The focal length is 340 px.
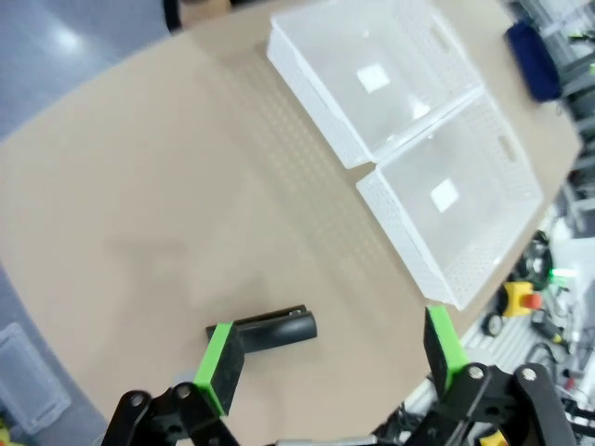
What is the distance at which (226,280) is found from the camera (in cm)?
37.5

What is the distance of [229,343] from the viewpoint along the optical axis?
12.7 centimetres

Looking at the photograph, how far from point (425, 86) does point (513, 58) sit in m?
0.381

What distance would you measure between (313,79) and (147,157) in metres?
0.210

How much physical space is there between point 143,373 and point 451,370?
34.8 centimetres

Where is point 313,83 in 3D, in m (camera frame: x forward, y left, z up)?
(0.355, -0.017, 0.162)

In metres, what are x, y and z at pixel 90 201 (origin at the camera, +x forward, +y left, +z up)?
(0.333, 0.236, 0.030)

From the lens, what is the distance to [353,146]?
0.385 metres

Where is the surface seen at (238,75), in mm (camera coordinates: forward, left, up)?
(403, 78, 198)

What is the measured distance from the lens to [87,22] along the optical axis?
1151mm

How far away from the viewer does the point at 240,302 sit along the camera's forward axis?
1.236ft

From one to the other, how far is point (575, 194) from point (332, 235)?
269.0 centimetres

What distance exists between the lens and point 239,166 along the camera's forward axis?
1.290ft

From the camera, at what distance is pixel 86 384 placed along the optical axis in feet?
1.003

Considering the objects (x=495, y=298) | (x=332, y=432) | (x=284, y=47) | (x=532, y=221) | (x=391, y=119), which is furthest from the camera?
(x=495, y=298)

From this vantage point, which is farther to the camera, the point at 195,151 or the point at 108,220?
the point at 195,151

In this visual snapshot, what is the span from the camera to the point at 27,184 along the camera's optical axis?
0.306 m

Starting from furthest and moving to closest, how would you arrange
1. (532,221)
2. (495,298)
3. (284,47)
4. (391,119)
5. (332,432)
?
(495,298)
(532,221)
(391,119)
(332,432)
(284,47)

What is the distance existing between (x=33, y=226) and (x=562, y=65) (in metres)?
3.476

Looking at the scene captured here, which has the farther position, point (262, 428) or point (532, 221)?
point (532, 221)

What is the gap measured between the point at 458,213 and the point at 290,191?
0.280 metres

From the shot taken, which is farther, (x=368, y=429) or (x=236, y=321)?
(x=368, y=429)

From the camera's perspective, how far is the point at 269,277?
39.1cm
